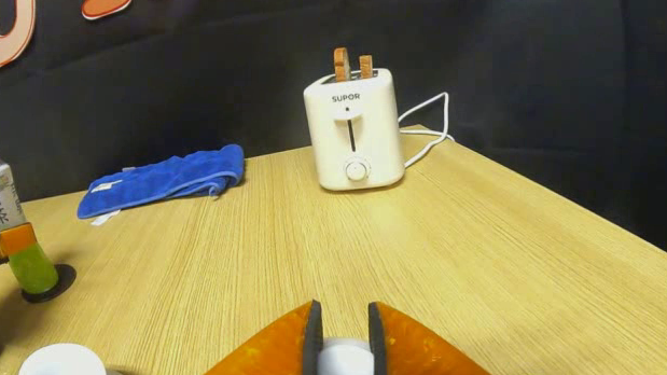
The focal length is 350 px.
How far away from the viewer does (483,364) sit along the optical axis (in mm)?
182

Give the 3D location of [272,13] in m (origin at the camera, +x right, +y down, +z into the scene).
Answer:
(-0.117, -0.366, 0.557)

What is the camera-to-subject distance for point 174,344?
0.241m

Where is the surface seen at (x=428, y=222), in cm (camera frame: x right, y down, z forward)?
(10.8, 4.7, 38.0)

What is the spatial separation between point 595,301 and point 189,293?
1.207 feet

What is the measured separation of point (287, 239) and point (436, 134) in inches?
18.05

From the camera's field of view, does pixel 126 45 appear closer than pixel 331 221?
No

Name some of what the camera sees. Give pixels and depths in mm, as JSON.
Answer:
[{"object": "teacup lid", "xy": [346, 364], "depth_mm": 112}, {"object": "toaster", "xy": [355, 130], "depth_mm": 455}]

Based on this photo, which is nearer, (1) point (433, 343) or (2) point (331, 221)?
(1) point (433, 343)

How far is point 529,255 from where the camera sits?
277 mm

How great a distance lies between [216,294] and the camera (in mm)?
309

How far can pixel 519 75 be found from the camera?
637 mm

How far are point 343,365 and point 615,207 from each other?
0.832 meters

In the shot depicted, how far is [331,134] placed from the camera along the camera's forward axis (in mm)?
463

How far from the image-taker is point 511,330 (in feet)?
0.667

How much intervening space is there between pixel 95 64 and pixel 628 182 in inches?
47.43

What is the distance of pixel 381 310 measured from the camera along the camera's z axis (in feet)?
0.472

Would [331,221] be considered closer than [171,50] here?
Yes
